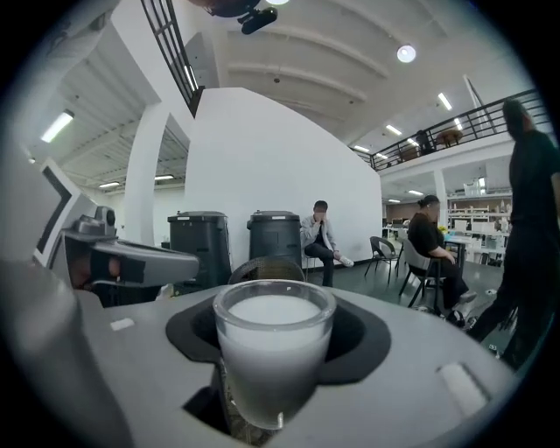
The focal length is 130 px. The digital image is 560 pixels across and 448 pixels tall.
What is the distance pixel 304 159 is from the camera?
2.007 meters

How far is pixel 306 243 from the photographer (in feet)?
5.346

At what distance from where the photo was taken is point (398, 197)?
5313mm

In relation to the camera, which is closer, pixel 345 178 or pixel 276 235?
pixel 276 235

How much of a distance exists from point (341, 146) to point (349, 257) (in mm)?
2135

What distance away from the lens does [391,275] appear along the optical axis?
5.668 ft

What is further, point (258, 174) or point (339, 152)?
point (339, 152)

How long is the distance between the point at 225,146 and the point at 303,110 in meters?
4.726

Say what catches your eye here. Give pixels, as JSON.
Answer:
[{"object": "upright cup", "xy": [273, 346]}]

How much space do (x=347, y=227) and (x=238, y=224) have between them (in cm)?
187.9

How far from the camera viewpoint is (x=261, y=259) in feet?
3.233

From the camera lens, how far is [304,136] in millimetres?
1998

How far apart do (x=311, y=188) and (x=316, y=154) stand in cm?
62.5

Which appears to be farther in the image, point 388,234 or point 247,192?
point 388,234

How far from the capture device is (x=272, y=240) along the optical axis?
1235 mm

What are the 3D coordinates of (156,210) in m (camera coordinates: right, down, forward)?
(-3.959, -0.398, 3.348)

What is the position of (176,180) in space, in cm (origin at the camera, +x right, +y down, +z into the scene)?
(-322.9, -133.1, 344.9)

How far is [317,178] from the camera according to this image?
2.065 metres
